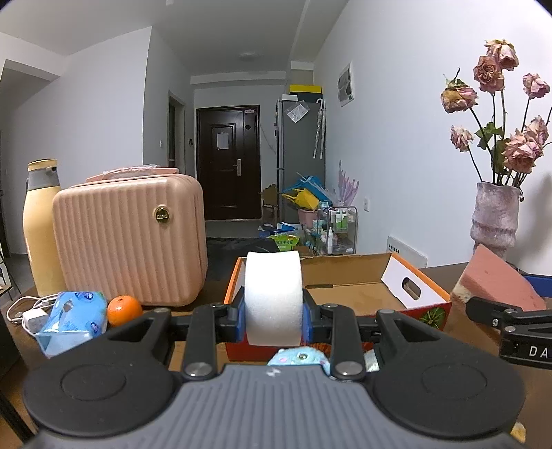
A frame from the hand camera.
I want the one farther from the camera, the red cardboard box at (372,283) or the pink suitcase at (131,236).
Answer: the red cardboard box
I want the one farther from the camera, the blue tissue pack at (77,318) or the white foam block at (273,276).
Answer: the blue tissue pack
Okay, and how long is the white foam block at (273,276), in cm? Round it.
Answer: 5 cm
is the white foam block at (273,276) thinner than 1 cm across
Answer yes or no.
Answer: no
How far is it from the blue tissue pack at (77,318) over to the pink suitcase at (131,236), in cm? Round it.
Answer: 17 cm
